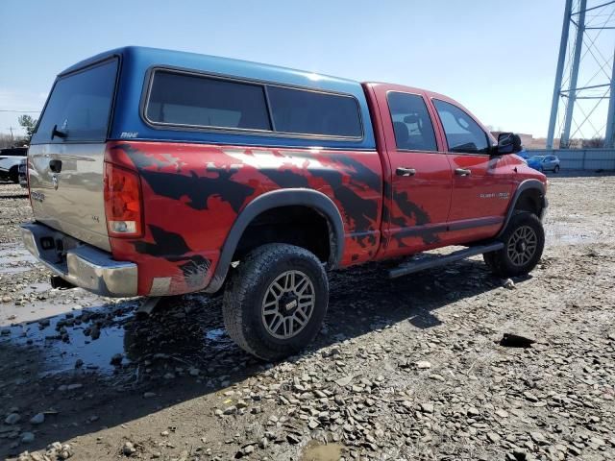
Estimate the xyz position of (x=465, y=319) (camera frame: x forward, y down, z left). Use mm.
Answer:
(4047, 847, -1507)

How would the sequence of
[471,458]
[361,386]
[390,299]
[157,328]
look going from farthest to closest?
[390,299], [157,328], [361,386], [471,458]

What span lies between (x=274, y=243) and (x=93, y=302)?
7.93ft

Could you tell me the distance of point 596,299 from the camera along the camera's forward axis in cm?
450

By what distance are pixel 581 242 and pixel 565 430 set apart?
6.09 meters

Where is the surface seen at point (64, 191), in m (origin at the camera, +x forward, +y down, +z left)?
(2.93, -0.27, 1.67)

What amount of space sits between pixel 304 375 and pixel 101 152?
1.95 meters

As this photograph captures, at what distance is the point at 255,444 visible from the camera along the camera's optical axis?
229 cm

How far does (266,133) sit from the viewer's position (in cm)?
308

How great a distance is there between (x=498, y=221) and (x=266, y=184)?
3277mm

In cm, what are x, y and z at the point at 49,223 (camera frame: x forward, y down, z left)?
(334, -6, 203)

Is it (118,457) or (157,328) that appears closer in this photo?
(118,457)

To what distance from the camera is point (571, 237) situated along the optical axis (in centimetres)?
786

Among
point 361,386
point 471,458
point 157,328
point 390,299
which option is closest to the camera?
point 471,458

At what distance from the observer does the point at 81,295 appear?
4641mm

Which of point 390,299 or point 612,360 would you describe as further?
point 390,299

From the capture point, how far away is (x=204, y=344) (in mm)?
3484

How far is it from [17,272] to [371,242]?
463 centimetres

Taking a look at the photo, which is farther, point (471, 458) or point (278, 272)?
point (278, 272)

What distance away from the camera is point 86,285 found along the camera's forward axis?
2592mm

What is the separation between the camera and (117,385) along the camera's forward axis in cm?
287

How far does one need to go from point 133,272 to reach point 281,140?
1403 millimetres

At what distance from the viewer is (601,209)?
1167 centimetres
